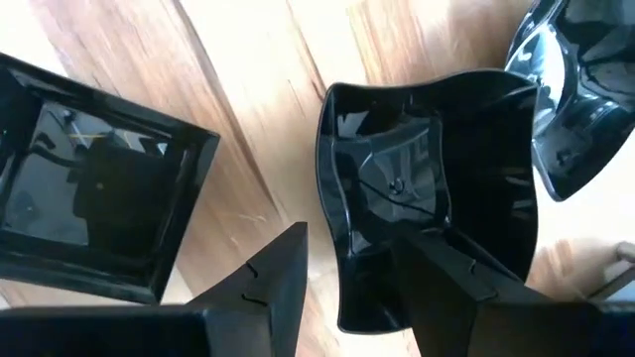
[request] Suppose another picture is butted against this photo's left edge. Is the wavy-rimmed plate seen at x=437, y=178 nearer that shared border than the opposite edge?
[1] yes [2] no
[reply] [2] no
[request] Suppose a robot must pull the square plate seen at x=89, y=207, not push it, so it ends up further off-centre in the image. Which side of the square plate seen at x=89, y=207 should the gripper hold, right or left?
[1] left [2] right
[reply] [1] left
